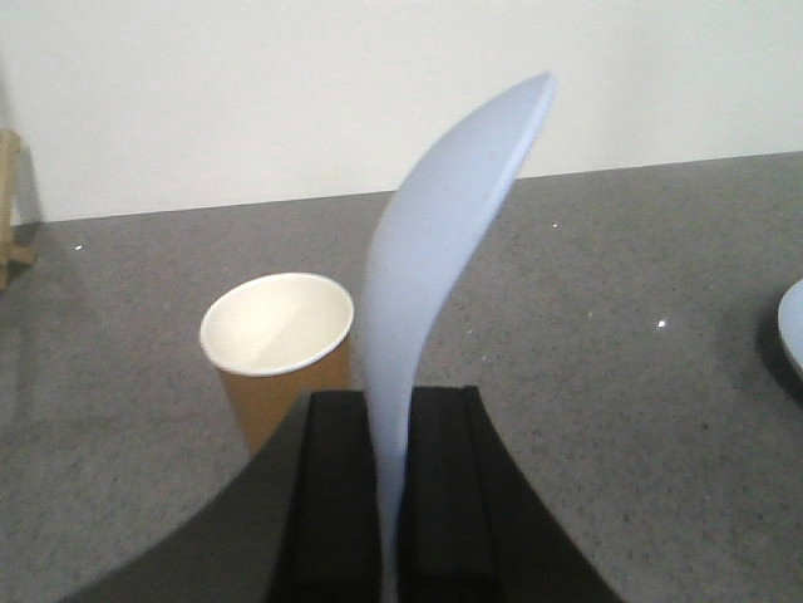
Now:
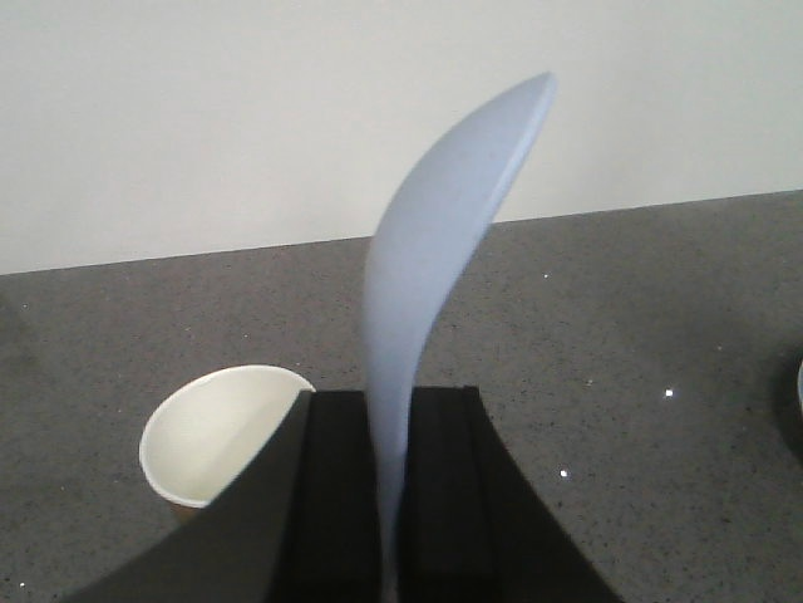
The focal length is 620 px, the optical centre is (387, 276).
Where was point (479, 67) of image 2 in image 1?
[496, 28]
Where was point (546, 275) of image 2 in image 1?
[555, 225]
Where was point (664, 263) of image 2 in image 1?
[666, 215]
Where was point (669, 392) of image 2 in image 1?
[662, 323]
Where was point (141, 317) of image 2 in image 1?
[183, 257]
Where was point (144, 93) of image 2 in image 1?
[186, 52]
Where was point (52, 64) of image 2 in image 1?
[103, 24]
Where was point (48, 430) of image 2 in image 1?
[106, 348]
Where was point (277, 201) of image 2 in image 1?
[306, 156]
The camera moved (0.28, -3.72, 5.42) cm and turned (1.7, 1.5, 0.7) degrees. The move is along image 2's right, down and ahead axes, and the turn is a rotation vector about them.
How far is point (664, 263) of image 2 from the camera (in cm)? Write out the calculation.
Same point in image 1: (666, 215)
Lens distortion: small
Without the rotation = (666, 215) rotated by (-1.7, -1.5, -0.7) degrees = (645, 231)
Shift in y = 231 − 263 = -32 px
Pixels from centre = 231 − 276 = -45 px
Depth = (focal length × move down − pixels from centre × move ahead) / shift = (620 × (-3.72) − (-45) × 5.42) / (-32) = (-2306.4 − (-243.9)) / (-32) = -2062.5 / (-32) = 64.5 cm
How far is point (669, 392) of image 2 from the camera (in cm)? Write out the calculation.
Same point in image 1: (662, 323)
Lens distortion: small
Without the rotation = (662, 323) rotated by (-1.7, -1.5, -0.7) degrees = (644, 338)
Shift in y = 338 − 392 = -54 px
Pixels from centre = 338 − 276 = 62 px
Depth = (focal length × move down − pixels from centre × move ahead) / shift = (620 × (-3.72) − 62 × 5.42) / (-54) = (-2306.4 − 336.04) / (-54) = -2642.44 / (-54) = 48.9 cm
